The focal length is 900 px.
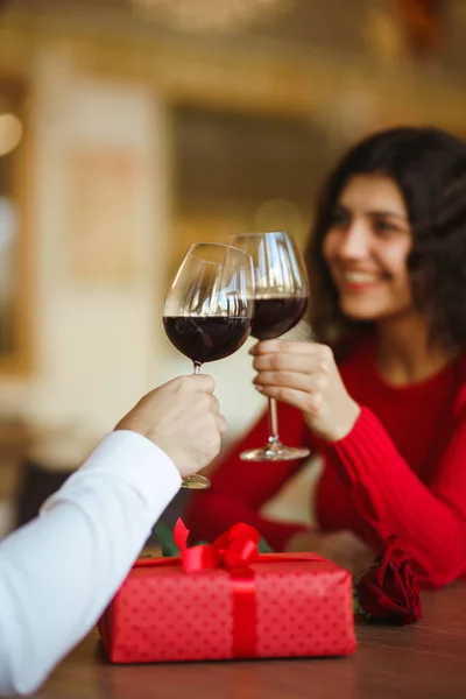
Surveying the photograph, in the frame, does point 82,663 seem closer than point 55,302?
Yes

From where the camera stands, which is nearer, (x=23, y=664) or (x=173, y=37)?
(x=23, y=664)

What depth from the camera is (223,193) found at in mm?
7289

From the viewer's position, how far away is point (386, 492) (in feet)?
4.25

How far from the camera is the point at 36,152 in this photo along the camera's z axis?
5.91 m

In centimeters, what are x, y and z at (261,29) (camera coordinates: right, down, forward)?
(20, -221, 619)

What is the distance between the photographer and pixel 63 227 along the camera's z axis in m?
6.08

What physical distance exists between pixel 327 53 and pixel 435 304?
5.46 m

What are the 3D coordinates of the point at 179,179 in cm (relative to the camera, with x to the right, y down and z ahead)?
(-41, -132, 696)

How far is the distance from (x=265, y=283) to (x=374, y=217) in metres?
0.47

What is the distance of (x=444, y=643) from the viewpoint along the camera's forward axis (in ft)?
3.17

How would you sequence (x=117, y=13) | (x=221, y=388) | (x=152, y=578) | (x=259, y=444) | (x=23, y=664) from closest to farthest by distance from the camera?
1. (x=23, y=664)
2. (x=152, y=578)
3. (x=259, y=444)
4. (x=117, y=13)
5. (x=221, y=388)

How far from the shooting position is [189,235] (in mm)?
6953

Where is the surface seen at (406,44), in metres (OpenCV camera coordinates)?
(0.87, -1.54, 4.53)

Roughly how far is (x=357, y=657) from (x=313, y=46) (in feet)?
20.5

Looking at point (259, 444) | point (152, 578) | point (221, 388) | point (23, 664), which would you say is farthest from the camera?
point (221, 388)

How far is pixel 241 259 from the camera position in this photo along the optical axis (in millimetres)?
1053

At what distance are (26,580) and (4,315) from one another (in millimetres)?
5408

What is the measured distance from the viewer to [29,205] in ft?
19.5

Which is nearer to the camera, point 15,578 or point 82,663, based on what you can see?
point 15,578

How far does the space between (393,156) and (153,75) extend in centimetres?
492

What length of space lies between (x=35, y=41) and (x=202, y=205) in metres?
1.89

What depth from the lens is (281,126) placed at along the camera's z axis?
7.35 meters
